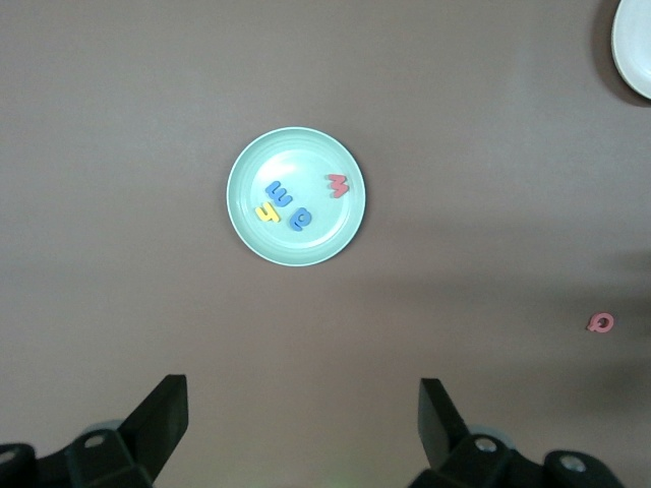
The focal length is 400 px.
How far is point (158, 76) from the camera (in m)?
0.559
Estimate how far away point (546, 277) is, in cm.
61.4
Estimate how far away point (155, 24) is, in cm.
54.7
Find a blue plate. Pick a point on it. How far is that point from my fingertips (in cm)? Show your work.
Where the fingertips would meet: pixel (303, 397), depth ≈ 16.4 cm
Blue plate: pixel (295, 192), depth ≈ 58.1 cm
Forward = object depth - fingertip depth = 58.1 - 16.4 = 41.7 cm
Right of the fingertips ≈ -3.8 cm
Down from the fingertips ≈ -14.4 cm
Distance = sqrt(forward^2 + right^2 + down^2) = sqrt(41.7^2 + (-3.8)^2 + (-14.4)^2) = 44.3 cm
